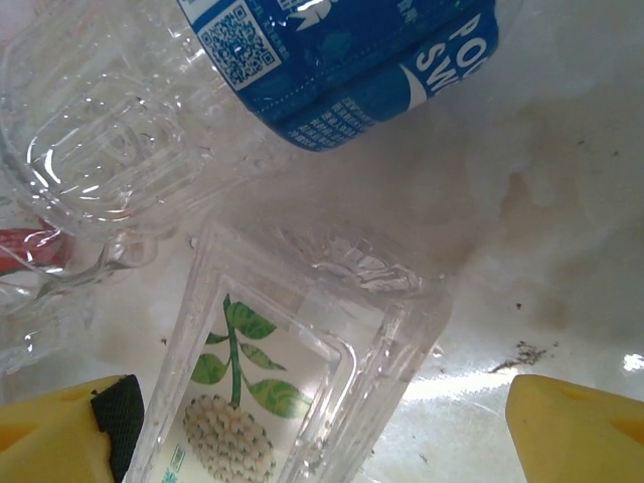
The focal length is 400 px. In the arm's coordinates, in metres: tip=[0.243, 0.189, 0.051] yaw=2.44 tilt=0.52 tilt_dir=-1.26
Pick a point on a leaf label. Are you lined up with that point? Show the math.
Leaf label: pixel (293, 373)
Where the gripper would land: (324, 395)
Gap right in the picture ≈ 0.001 m
Gap up in the picture ≈ 0.014 m
Picture right, in the arm's axes = (cos(yaw), sin(yaw)) = (cos(2.44), sin(2.44)) = (-0.764, 0.645)
Picture up, in the arm's axes = (-sin(yaw), cos(yaw)) = (-0.645, -0.764)
Move = gap right * picture right + gap up * picture up = 0.001 * (-0.764, 0.645) + 0.014 * (-0.645, -0.764) = (-0.010, -0.010) m
New position = tip + move = (0.243, 0.189) + (-0.010, -0.010) = (0.233, 0.179) m
Length of the move = sqrt((-0.010)^2 + (-0.010)^2) = 0.014 m
Lined up (within 0.02 m)? 0.014 < 0.02, so yes
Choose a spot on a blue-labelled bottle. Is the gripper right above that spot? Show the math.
Blue-labelled bottle: pixel (352, 60)
Where the gripper would land: (324, 395)
Gap right in the picture ≈ 0.010 m
Gap up in the picture ≈ 0.071 m
Picture right, in the arm's axes = (cos(yaw), sin(yaw)) = (cos(2.44), sin(2.44)) = (-0.764, 0.645)
Picture up, in the arm's axes = (-sin(yaw), cos(yaw)) = (-0.645, -0.764)
Move = gap right * picture right + gap up * picture up = 0.010 * (-0.764, 0.645) + 0.071 * (-0.645, -0.764) = (-0.053, -0.048) m
New position = tip + move = (0.243, 0.189) + (-0.053, -0.048) = (0.190, 0.141) m
Length of the move = sqrt((-0.053)^2 + (-0.048)^2) = 0.072 m
Lined up (within 0.02 m)? 0.072 >= 0.02, so no
